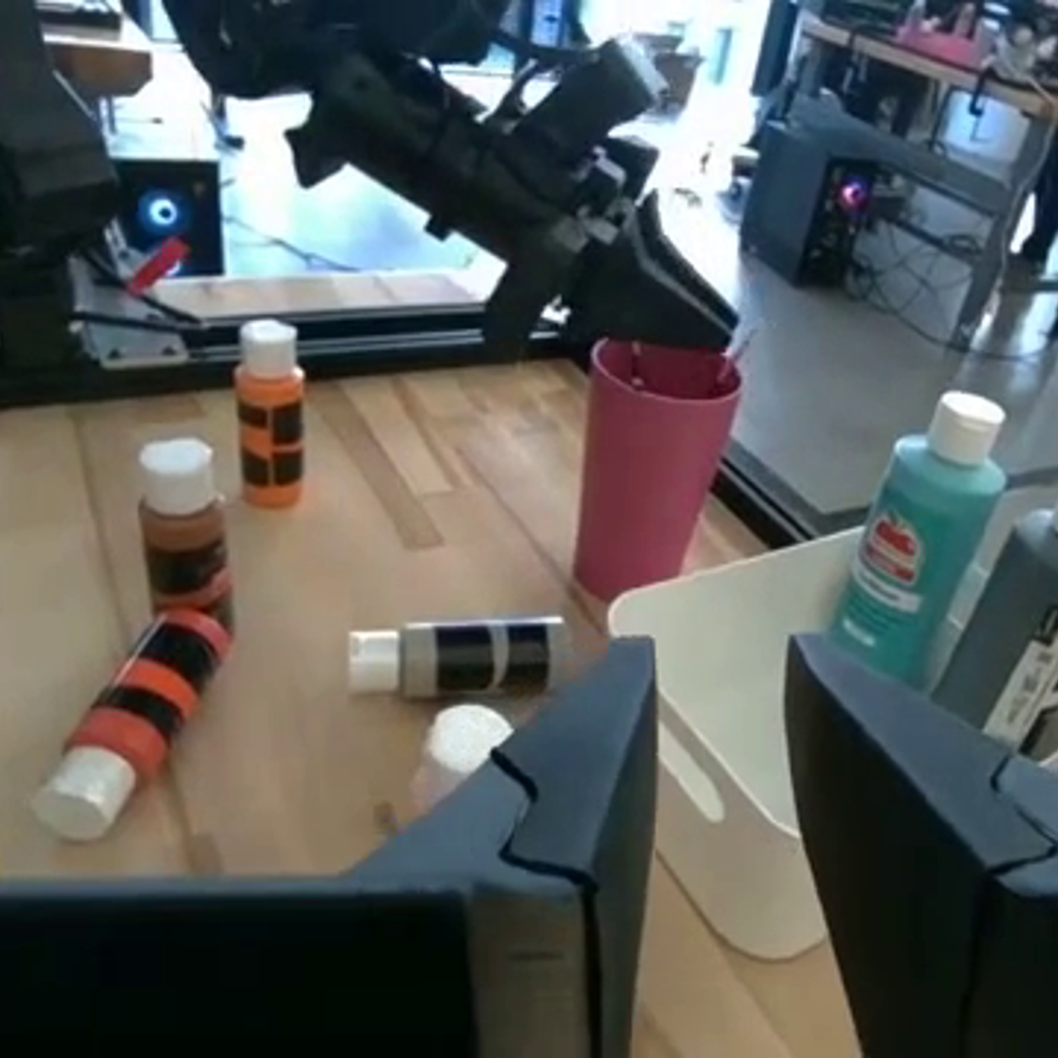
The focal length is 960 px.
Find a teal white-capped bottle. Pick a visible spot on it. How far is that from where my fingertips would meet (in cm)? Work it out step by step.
Where the fingertips would meet: pixel (742, 682), depth ≈ 10.9 cm
Teal white-capped bottle: pixel (944, 483), depth ≈ 40.3 cm
Forward = object depth - fingertip depth = 40.3 - 10.9 = 29.4 cm
Right of the fingertips ≈ 11.4 cm
Down from the fingertips ≈ -3.4 cm
Straight-line distance = √(forward² + right² + down²) = √(29.4² + 11.4² + (-3.4)²) = 31.7 cm
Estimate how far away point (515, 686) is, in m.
0.443
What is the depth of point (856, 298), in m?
3.589
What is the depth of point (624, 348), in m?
0.490
